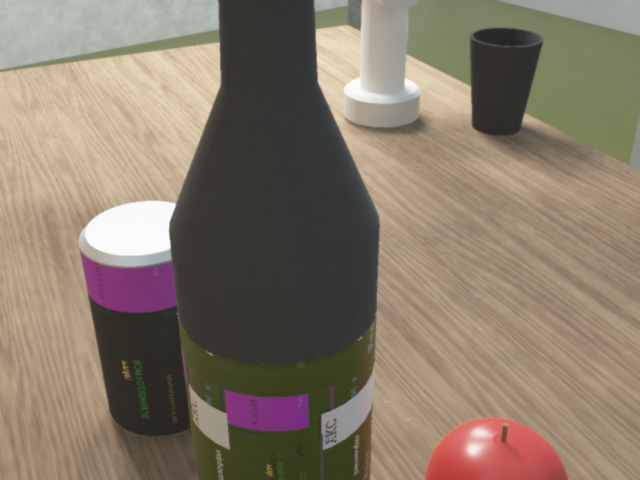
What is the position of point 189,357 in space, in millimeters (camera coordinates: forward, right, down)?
(286, -48, 43)

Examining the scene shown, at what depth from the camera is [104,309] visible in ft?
1.318

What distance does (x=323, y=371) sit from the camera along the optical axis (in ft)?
0.896

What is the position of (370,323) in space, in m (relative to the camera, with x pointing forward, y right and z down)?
(0.286, 0.019, 0.031)

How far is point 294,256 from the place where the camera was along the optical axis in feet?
0.815

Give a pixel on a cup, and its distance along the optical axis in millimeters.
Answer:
(502,77), 791 millimeters

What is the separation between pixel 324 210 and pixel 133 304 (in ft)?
0.580

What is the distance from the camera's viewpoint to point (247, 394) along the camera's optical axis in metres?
0.274

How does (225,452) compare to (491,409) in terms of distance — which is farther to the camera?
(491,409)

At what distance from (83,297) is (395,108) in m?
0.409

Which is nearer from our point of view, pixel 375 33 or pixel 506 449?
pixel 506 449

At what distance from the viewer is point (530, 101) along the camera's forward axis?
131.77 inches

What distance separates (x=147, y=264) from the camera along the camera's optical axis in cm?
38.3

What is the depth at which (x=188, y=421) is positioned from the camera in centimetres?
44.1

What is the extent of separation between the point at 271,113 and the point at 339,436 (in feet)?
0.416

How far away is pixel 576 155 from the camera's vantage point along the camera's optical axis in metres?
0.785

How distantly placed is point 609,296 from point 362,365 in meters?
0.340

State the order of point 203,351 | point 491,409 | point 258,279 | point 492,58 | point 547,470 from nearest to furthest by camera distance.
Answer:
point 258,279 < point 203,351 < point 547,470 < point 491,409 < point 492,58
